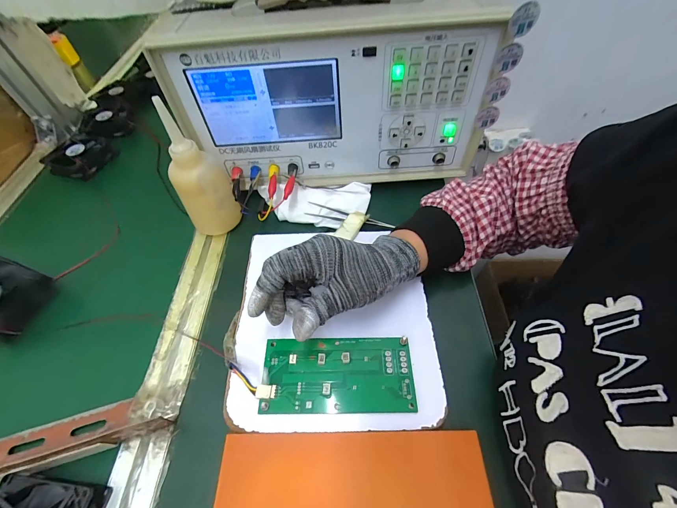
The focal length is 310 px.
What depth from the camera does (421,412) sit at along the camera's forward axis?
0.26 meters

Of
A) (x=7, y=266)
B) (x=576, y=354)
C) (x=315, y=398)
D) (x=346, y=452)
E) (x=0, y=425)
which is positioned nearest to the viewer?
(x=576, y=354)

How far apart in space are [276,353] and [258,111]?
0.27 metres

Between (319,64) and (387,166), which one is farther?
(387,166)

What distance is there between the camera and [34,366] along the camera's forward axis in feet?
1.12

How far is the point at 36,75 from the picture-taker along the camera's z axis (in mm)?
509

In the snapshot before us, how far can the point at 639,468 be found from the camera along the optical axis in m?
0.16

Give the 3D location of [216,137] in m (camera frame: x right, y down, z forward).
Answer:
(-0.149, -0.142, 0.377)

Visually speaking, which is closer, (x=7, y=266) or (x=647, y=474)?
(x=647, y=474)

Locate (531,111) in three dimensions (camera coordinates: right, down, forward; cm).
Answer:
(33.2, -24.5, 53.3)

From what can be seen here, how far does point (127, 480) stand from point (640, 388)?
0.37 metres

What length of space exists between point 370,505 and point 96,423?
252 mm

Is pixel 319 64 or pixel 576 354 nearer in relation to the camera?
pixel 576 354

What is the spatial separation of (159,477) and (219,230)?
259 millimetres

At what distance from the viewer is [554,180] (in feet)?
0.95

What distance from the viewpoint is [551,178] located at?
0.962 ft

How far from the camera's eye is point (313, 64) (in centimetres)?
31.6

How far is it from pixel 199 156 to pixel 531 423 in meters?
0.38

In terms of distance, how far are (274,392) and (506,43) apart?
1.281ft

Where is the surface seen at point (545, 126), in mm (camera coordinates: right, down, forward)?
(376, -232, 563)

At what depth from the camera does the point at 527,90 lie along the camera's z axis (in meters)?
0.49

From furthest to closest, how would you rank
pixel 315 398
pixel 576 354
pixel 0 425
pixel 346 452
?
1. pixel 0 425
2. pixel 315 398
3. pixel 346 452
4. pixel 576 354

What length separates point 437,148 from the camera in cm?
39.4
